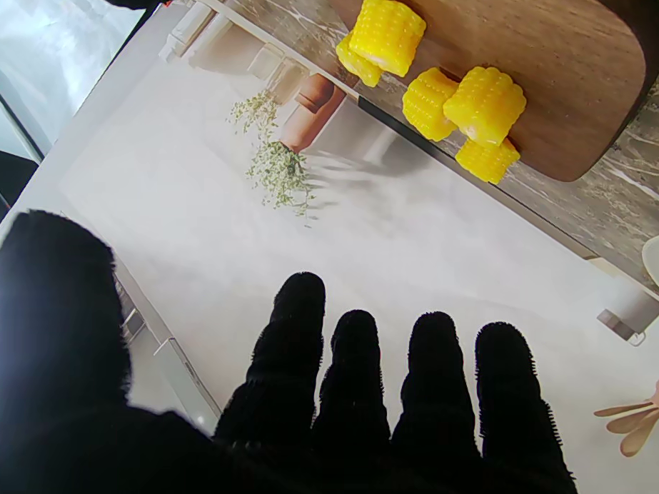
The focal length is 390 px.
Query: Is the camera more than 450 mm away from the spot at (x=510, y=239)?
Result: Yes.
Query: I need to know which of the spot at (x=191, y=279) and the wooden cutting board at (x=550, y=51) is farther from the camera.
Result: The spot at (x=191, y=279).
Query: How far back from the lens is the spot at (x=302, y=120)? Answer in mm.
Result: 781 mm.
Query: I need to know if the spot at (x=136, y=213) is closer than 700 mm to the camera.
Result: No.
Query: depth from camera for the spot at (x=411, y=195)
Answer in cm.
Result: 68.2 cm.
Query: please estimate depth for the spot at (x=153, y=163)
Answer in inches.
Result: 36.8 in.
